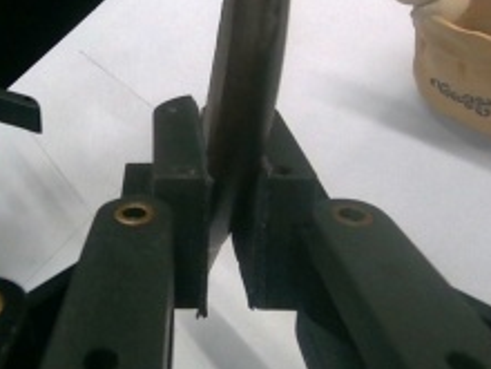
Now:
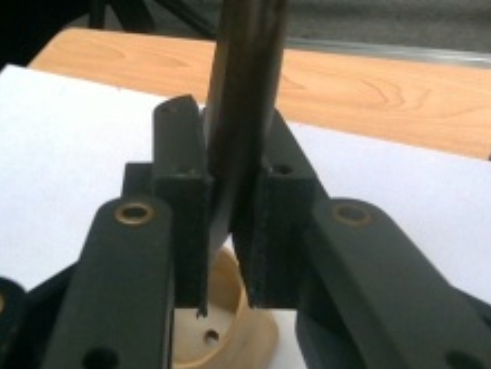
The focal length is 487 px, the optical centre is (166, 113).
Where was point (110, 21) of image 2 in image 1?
out of view
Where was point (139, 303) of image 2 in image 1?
on the gripper
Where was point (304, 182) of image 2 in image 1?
on the gripper
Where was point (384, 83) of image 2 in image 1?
out of view
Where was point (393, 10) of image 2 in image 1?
out of view
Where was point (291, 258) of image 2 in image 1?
on the gripper
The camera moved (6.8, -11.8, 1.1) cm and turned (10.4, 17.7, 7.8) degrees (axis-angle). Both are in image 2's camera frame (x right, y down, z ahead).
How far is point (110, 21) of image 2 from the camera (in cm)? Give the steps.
Match in image 1: out of view, so can't triangulate
Depth: about 171.4 cm
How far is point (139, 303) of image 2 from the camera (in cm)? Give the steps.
Match in image 1: it moves with the camera, so can't triangulate
Depth: about 5.4 cm
